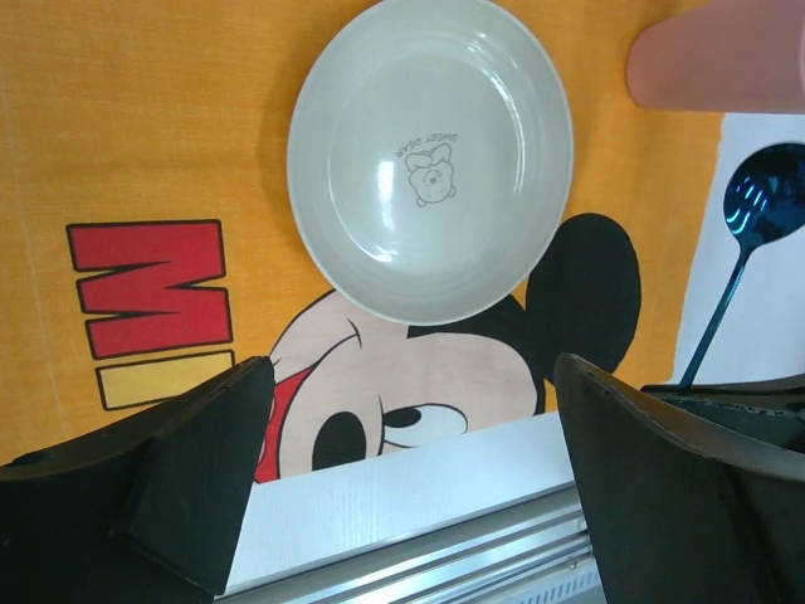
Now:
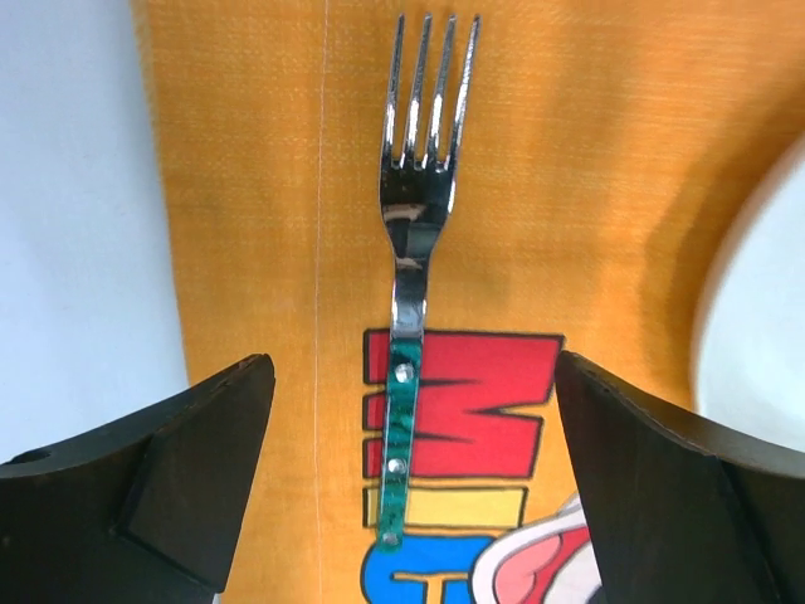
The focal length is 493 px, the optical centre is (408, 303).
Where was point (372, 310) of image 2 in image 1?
[70, 208]
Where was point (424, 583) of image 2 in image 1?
hidden
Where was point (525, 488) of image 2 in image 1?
[231, 350]
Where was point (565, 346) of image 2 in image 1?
[223, 228]
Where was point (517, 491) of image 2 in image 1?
[226, 353]
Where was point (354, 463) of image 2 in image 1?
[80, 343]
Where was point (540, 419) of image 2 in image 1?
[224, 290]
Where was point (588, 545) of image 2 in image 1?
[296, 396]
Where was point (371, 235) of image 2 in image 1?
[57, 154]
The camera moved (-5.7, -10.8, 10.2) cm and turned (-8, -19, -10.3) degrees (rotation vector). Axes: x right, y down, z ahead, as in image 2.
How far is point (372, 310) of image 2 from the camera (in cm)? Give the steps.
In image 1: (70, 208)
Lens distortion: small
Without the rotation = (70, 208) rotated by (8, 19, 10.3) degrees = (287, 113)
Shift in y = 113 - 310 = -197 px
Pixels from centre = 113 - 303 = -190 px
Depth = (focal length × move down - pixels from centre × move ahead) / shift = (493 × (-10.8) - (-190) × 10.2) / (-197) = (-5324.4 - (-1938)) / (-197) = -3386.4 / (-197) = 17.2 cm
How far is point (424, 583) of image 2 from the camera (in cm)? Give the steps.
In image 1: hidden, so can't triangulate
Depth by eye ≈ 24.3 cm
